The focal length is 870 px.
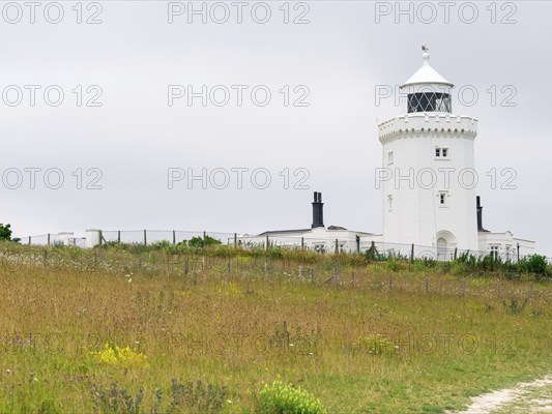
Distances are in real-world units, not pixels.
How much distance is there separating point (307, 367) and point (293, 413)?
11.2ft

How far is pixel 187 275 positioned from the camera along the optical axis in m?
26.0

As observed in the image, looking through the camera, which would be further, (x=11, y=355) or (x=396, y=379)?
(x=396, y=379)

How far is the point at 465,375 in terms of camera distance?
49.9 ft

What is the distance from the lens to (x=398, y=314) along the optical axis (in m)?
23.0

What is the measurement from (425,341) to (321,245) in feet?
122

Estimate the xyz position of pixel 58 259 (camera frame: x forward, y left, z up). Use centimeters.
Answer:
(2798, 704, -169)

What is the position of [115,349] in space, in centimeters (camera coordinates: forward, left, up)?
(1248, 232, -206)

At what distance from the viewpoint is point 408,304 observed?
25.9 m

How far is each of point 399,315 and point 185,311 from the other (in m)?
7.58

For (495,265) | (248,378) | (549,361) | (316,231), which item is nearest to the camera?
(248,378)

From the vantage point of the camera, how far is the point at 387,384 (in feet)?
43.2

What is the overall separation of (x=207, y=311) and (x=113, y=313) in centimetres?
276

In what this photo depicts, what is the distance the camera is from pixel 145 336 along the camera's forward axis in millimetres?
13563

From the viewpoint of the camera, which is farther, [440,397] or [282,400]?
[440,397]

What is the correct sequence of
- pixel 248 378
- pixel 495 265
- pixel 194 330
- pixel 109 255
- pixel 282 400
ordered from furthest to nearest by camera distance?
1. pixel 495 265
2. pixel 109 255
3. pixel 194 330
4. pixel 248 378
5. pixel 282 400

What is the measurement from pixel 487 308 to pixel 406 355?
11.9 m

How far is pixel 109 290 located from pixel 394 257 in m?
31.2

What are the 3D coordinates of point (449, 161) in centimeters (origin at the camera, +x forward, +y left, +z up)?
(5446, -1093, 283)

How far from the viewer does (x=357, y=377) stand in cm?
1314

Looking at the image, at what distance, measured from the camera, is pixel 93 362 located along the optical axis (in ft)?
38.3

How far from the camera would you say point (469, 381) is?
1466cm

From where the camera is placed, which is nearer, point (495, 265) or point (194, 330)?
point (194, 330)
